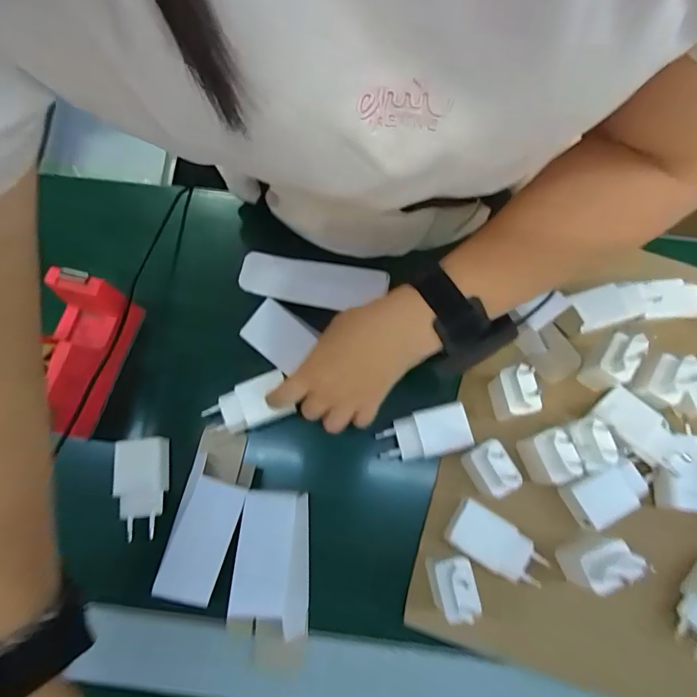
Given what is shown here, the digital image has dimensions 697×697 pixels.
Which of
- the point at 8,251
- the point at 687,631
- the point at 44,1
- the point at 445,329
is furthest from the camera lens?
the point at 687,631

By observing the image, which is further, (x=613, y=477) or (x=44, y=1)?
(x=613, y=477)

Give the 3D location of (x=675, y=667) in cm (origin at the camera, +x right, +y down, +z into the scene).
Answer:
(26.9, 26.2, 36.3)

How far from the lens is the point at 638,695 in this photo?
36.6 cm

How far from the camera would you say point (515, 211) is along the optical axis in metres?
0.288

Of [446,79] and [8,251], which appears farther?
[8,251]

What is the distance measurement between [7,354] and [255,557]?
221 millimetres

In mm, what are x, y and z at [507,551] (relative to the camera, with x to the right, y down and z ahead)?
(126, 161, 351)

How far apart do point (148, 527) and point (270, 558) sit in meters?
0.111

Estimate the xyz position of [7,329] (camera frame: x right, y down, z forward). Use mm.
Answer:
(-176, -10, 229)

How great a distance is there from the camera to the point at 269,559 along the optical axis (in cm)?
34.2

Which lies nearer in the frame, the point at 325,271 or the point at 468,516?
the point at 468,516

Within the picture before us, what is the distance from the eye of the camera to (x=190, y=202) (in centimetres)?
47.0

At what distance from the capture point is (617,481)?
359 millimetres

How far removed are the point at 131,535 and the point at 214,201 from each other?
13.25 inches

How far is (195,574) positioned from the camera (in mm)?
341

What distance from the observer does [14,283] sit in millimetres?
228

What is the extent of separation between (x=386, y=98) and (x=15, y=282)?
205 mm

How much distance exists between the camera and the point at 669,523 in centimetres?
38.9

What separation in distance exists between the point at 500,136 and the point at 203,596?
363 mm

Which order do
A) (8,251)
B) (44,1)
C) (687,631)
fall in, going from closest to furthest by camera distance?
(44,1)
(8,251)
(687,631)

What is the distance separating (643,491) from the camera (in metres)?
0.369

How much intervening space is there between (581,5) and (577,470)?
29.4 cm
